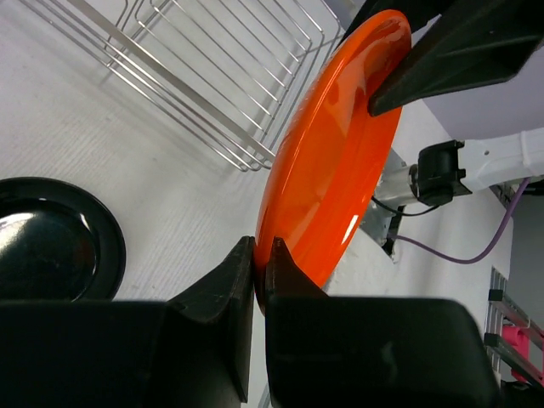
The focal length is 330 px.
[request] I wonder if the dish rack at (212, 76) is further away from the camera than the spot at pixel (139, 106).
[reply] Yes.
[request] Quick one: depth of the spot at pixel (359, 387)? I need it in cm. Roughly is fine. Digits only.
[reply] 3
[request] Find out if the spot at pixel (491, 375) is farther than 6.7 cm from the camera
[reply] No.
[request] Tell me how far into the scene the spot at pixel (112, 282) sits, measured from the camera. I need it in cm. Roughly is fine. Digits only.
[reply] 32
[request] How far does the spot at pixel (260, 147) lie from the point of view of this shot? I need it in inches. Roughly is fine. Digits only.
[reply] 13
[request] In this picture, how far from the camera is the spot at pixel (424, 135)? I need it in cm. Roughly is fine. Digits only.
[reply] 75
